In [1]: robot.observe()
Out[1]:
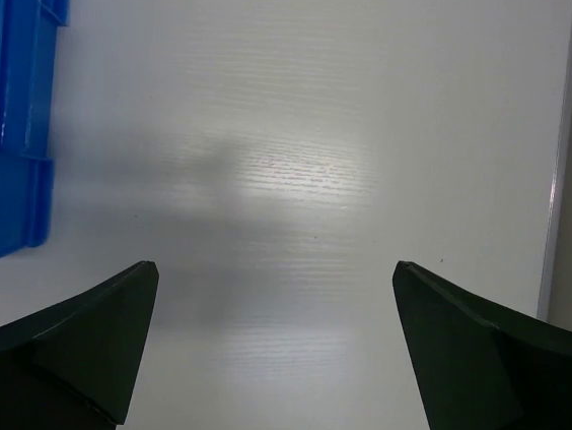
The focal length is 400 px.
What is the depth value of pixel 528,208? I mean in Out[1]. 29.4cm.
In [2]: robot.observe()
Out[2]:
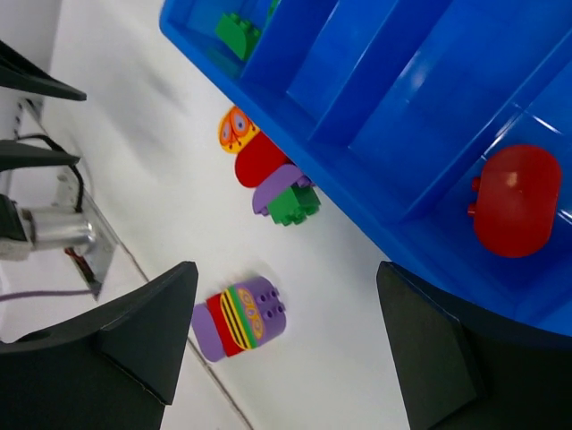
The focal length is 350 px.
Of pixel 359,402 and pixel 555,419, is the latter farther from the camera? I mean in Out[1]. no
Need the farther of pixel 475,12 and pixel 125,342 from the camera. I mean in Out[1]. The farther one is pixel 475,12.
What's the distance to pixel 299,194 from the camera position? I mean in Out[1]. Around 26.5cm.
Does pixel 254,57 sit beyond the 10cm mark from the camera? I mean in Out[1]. yes
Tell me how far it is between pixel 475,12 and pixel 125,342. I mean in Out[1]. Best guess: 29.4cm.
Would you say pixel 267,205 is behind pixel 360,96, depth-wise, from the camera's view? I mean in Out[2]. yes
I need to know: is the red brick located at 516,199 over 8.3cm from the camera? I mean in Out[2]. yes
